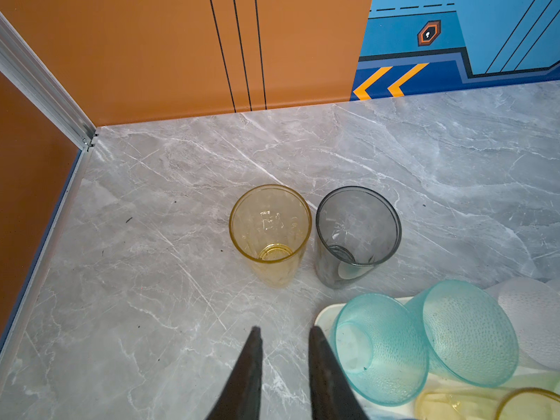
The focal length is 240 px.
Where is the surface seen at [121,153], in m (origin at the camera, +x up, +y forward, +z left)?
(0.107, 0.481, 0.319)

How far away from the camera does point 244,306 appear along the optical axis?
33.4 centimetres

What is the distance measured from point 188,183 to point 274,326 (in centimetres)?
27.8

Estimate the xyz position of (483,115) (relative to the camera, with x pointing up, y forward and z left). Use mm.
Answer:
(192, 497, -443)

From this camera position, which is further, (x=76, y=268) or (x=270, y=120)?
(x=270, y=120)

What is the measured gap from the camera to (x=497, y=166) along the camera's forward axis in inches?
16.94

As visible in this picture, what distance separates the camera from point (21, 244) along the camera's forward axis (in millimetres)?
405

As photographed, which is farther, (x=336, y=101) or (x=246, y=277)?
(x=336, y=101)

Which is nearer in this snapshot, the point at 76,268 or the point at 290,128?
the point at 76,268

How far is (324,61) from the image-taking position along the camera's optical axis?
0.483 m

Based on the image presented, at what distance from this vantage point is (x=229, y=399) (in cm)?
6.2

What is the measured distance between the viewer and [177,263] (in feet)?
1.208

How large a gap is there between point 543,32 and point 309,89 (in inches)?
19.77

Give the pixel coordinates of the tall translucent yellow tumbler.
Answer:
(271, 233)

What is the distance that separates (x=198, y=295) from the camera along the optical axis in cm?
34.3

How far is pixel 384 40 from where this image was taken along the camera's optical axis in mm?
460

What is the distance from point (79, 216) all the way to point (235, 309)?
12.42 inches

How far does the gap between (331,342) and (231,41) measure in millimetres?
483
